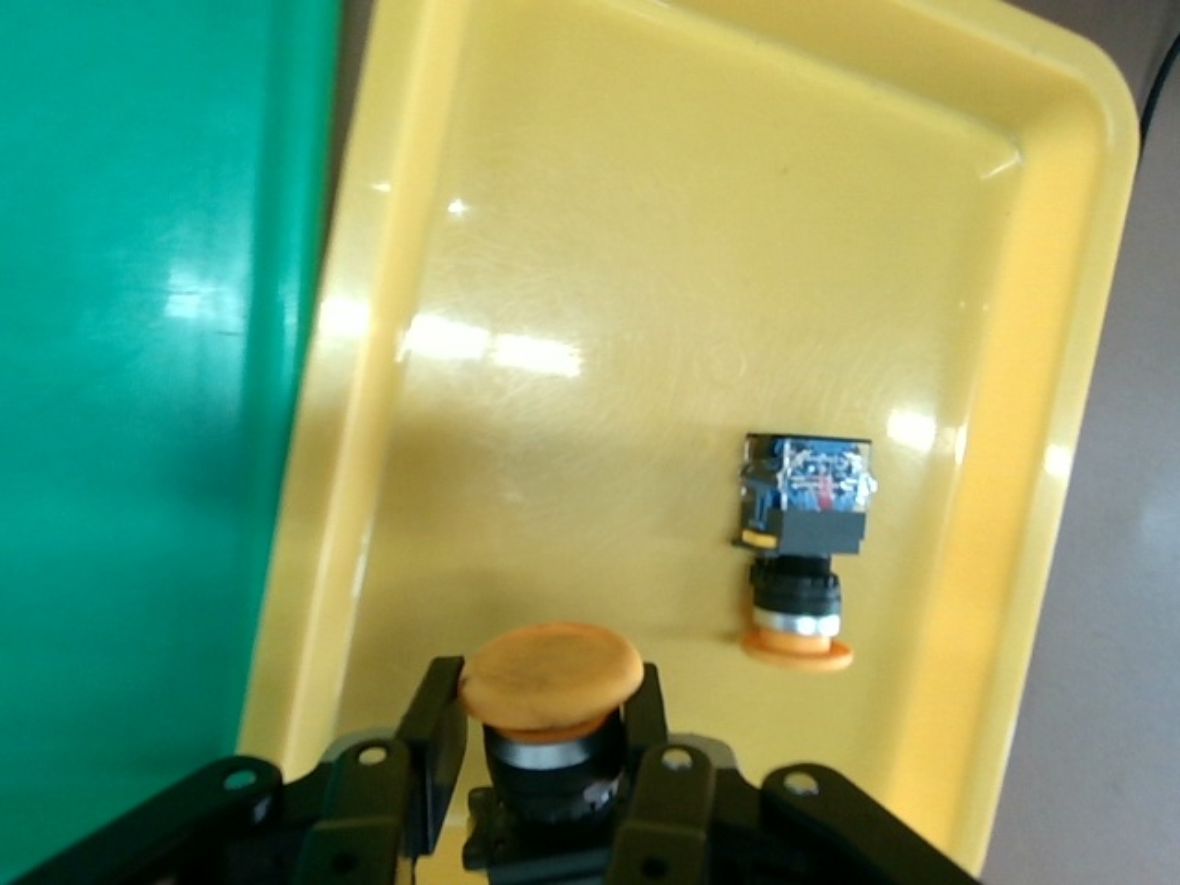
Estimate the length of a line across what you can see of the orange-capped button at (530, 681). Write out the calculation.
Physical size ≈ 3.5 cm
Edges: (460, 681), (640, 681)
Size in the image = 640 - 460 = 180 px
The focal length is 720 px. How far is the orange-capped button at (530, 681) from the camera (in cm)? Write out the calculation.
Depth = focal length · physical size / size in the image = 720 · 3.5 / 180 = 14.0 cm
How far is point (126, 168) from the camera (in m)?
0.200
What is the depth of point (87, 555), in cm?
20.5
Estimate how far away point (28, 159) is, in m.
0.194
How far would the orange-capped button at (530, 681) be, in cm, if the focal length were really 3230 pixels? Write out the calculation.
Depth = focal length · physical size / size in the image = 3230 · 3.5 / 180 = 62.8 cm
